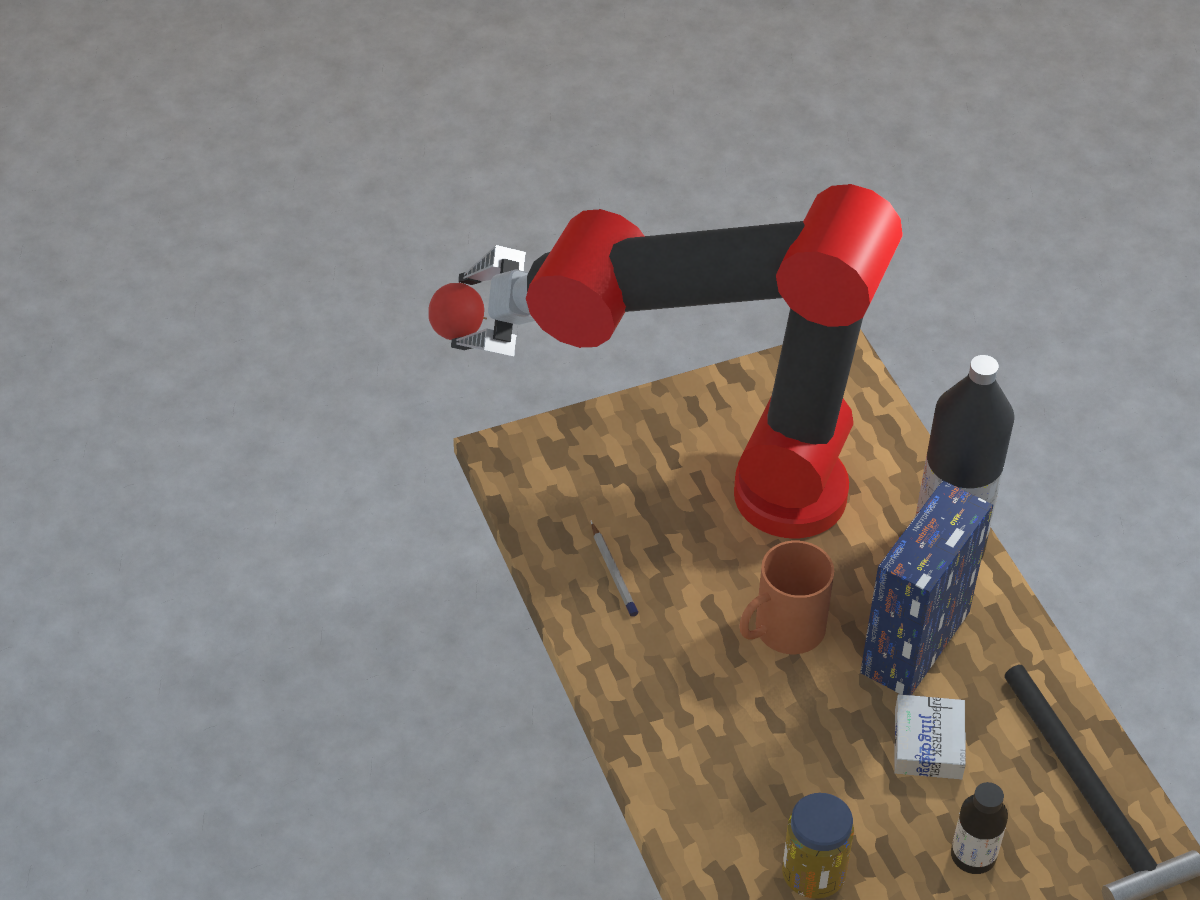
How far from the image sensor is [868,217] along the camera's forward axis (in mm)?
2337

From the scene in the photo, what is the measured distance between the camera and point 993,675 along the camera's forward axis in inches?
98.83

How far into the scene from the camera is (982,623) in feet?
8.395

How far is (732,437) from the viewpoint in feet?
9.006

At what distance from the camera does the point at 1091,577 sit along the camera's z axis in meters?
3.739

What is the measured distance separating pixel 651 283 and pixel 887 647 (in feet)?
1.583

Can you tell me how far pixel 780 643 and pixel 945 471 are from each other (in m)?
0.270

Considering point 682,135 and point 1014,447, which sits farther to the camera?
point 682,135

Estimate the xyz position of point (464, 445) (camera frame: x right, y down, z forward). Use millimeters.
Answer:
(-168, -6, 2732)

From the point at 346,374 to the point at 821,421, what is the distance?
1.678m

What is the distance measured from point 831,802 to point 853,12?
110.85 inches

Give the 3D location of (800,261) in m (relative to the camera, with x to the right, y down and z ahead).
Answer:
(0.210, -0.198, 2.315)

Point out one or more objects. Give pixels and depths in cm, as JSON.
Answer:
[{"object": "box", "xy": [930, 737], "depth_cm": 241.9}, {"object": "mug", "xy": [784, 611], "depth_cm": 247.1}]

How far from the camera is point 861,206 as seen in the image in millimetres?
2341

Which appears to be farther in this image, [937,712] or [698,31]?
[698,31]

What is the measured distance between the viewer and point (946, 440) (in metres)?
2.451

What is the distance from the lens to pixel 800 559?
252.1 cm

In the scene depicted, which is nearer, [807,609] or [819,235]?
[819,235]
